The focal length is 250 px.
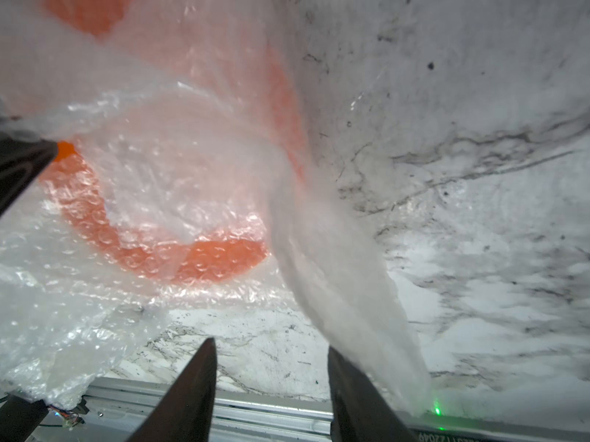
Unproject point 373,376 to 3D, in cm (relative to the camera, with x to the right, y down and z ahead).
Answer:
(4.9, 9.2, 16.4)

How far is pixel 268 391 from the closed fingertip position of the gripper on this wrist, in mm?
193

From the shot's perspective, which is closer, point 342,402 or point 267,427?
point 342,402

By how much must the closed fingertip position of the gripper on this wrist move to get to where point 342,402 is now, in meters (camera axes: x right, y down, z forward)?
(0.023, 0.005, -0.015)

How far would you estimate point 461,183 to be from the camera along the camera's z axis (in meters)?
0.130

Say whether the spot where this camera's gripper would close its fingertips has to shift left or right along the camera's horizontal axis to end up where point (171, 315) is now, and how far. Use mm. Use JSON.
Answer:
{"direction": "left", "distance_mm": 106}

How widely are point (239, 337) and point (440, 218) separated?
181mm

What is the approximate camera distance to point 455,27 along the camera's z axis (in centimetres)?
10.3

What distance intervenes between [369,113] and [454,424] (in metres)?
0.242

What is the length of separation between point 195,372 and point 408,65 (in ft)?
0.450

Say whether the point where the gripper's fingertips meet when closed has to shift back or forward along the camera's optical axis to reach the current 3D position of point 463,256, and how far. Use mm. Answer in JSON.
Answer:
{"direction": "forward", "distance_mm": 51}

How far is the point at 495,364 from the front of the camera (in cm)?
18.0

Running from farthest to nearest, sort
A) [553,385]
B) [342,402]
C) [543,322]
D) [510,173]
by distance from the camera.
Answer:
[553,385] → [543,322] → [510,173] → [342,402]

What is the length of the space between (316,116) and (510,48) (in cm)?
7.8

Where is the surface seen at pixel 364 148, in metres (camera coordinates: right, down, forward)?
(0.035, -0.034, 0.129)

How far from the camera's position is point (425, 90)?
11.4cm

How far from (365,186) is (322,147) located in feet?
0.101

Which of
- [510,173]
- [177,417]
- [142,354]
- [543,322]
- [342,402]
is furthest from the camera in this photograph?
[142,354]

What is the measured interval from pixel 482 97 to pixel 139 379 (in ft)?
1.341

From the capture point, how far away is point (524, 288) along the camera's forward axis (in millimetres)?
151

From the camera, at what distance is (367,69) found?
0.113 m

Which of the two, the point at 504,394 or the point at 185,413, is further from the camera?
the point at 504,394

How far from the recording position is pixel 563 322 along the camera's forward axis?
15.6 cm

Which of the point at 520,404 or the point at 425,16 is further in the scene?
the point at 520,404

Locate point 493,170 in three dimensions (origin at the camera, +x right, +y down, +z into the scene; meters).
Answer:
(0.093, -0.022, 0.125)

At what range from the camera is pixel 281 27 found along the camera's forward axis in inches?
4.35

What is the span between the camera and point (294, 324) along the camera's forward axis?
19.9 centimetres
